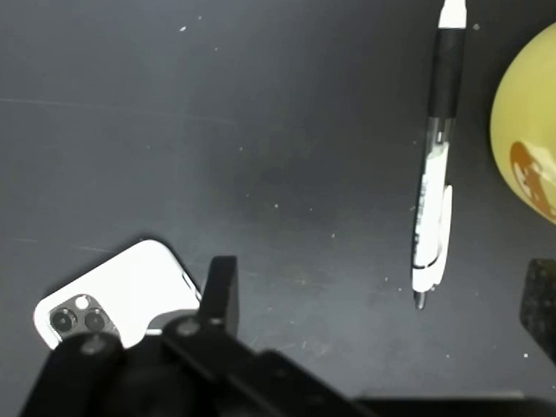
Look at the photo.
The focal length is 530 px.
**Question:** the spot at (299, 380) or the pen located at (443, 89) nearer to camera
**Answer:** Going with the spot at (299, 380).

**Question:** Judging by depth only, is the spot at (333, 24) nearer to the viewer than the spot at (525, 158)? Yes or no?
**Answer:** no

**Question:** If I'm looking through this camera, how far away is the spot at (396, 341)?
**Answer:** Roughly 25.4 centimetres.

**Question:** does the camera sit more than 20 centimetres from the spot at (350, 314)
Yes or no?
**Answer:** yes

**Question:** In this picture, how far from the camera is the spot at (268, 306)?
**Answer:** Around 25.3 centimetres.

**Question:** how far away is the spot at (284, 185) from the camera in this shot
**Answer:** 23.8 centimetres, roughly.

